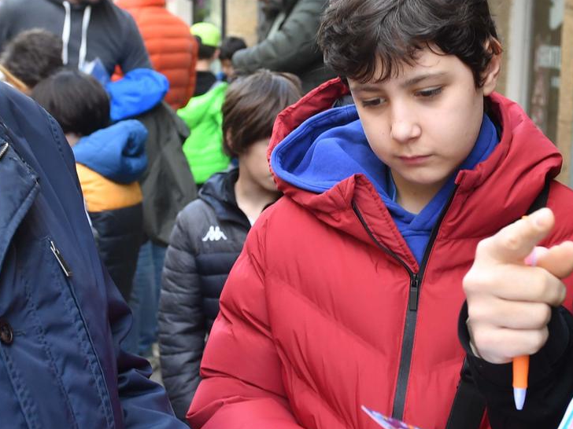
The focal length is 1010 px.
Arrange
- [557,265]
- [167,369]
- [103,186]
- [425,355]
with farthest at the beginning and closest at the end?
1. [103,186]
2. [167,369]
3. [425,355]
4. [557,265]

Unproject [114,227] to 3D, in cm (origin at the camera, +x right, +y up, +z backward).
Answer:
(-73, -6, -431)

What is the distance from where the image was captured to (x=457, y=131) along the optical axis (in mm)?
1831

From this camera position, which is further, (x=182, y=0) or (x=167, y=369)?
(x=182, y=0)

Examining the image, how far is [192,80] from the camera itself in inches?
260

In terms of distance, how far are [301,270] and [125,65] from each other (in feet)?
12.4

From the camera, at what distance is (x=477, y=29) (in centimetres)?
187

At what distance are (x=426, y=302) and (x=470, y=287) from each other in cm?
42

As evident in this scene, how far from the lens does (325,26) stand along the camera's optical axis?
196cm

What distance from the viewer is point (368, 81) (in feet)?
6.14

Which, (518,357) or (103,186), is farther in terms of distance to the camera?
(103,186)

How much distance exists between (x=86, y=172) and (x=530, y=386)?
310cm

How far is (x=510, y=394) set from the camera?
144cm

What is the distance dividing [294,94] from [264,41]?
8.98 feet

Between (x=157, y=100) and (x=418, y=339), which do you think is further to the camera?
(x=157, y=100)

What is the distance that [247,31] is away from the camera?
1739 centimetres

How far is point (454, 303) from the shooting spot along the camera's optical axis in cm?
172

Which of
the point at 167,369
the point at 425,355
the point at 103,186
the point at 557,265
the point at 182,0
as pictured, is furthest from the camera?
the point at 182,0

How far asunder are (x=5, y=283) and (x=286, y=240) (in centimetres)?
64

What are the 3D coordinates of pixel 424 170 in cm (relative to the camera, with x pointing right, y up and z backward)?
(26, 8, -184)

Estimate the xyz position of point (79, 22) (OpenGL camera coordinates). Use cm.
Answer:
(-106, 99, -522)

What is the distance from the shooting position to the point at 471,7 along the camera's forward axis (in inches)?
73.1

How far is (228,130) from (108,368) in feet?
5.82
